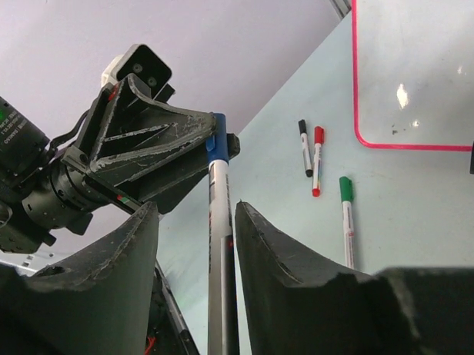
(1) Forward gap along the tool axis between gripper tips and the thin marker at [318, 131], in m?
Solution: 0.295 meters.
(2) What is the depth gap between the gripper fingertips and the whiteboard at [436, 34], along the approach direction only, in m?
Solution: 0.227 meters.
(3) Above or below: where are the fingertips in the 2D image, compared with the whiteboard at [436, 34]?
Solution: Below.
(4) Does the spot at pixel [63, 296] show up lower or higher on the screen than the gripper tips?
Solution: Lower.
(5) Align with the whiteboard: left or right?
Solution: Right.
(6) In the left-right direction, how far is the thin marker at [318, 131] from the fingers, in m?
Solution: Right: 0.189 meters.
